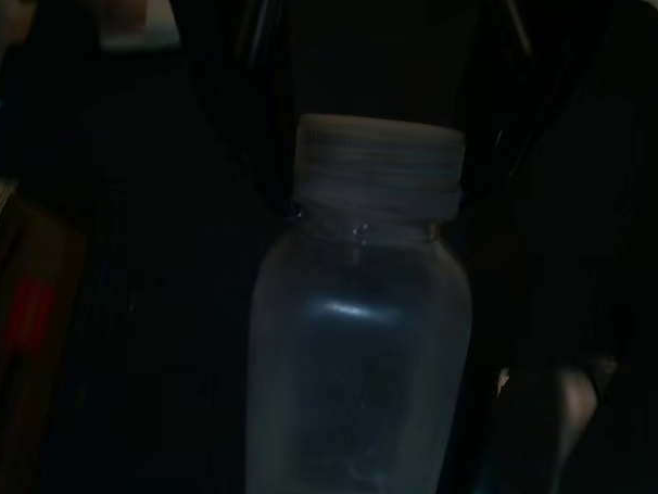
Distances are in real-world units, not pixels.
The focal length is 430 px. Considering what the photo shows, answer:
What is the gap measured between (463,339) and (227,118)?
0.072 metres

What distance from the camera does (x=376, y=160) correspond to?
0.079 meters

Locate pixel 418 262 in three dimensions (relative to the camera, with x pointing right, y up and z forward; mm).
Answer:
(19, -3, 91)

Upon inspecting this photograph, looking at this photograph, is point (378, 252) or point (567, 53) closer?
point (567, 53)

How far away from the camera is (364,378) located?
3.80 inches

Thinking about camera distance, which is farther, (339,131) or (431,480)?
(431,480)

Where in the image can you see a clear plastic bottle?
(357, 350)

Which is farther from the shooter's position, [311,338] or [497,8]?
[311,338]

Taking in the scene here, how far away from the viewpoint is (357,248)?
0.294ft

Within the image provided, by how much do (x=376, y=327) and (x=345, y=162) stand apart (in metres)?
0.035

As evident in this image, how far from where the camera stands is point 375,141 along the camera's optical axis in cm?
7.8

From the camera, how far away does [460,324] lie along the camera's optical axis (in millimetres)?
100

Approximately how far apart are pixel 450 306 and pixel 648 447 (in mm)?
127

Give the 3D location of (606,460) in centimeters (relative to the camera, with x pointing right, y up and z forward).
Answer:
(10.8, -8.3, 16.4)

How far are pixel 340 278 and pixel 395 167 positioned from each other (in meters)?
0.026

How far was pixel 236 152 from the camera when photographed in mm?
78

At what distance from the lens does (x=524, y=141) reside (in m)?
0.074

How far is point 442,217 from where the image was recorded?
0.085 meters
